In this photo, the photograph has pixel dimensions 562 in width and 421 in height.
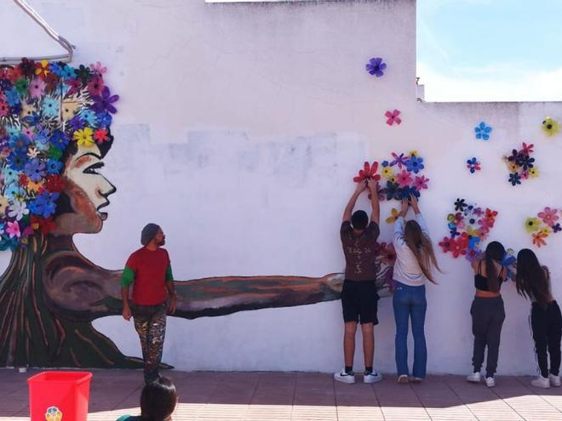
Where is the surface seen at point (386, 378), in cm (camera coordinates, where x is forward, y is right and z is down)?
(754, 113, 181)

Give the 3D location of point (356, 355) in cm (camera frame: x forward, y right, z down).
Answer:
(767, 82, 158)

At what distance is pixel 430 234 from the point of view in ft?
25.2

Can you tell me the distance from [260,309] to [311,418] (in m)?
1.95

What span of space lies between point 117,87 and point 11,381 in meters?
3.43

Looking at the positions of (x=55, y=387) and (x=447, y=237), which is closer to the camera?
(x=55, y=387)

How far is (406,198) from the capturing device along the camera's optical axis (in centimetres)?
763

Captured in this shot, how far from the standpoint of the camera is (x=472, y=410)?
20.8 feet

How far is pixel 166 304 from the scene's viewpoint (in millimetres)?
6875

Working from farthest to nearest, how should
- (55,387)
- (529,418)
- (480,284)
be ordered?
(480,284) → (529,418) → (55,387)

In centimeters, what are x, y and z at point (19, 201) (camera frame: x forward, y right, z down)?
(800, -299, -11)

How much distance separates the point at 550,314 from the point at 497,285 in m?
0.61

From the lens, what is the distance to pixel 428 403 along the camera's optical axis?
21.6ft

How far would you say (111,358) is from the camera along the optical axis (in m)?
7.88

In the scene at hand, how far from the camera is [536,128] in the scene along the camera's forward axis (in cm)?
767

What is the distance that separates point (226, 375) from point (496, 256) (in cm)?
315

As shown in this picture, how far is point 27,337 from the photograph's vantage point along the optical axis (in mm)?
7970

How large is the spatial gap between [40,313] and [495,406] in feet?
16.4

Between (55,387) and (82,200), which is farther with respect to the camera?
(82,200)

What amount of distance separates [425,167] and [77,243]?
13.1ft

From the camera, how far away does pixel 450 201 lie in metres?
7.68

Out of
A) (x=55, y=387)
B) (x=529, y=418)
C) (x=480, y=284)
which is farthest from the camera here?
(x=480, y=284)
